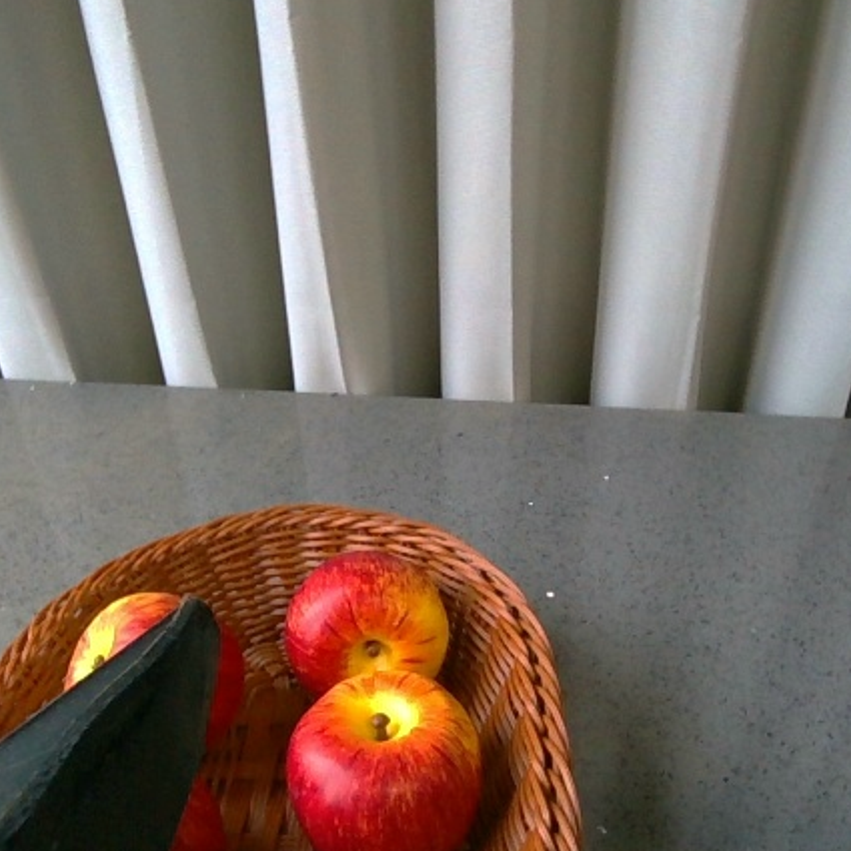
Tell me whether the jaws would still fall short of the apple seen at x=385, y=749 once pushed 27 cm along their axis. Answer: no
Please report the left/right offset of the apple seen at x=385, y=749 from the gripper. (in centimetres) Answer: left by 3
